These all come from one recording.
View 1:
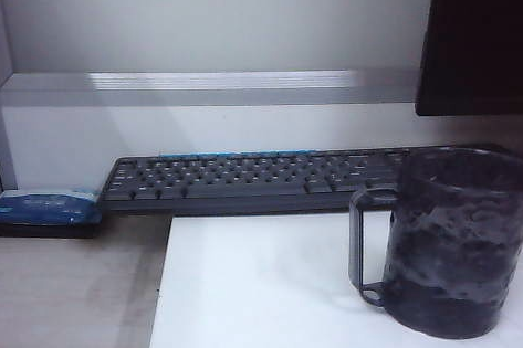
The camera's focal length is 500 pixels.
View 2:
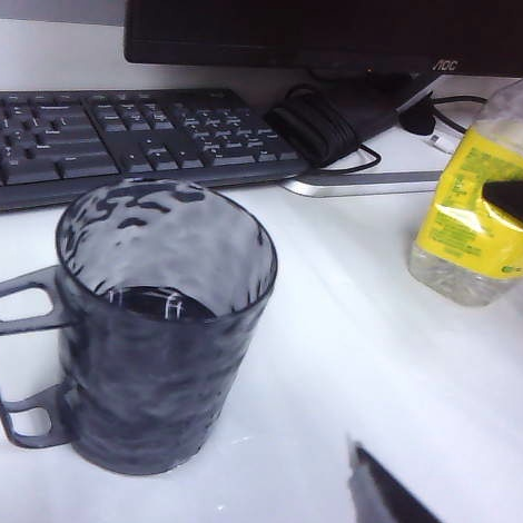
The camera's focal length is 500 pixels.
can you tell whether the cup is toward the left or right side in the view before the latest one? right
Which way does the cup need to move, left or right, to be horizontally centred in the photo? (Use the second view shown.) right
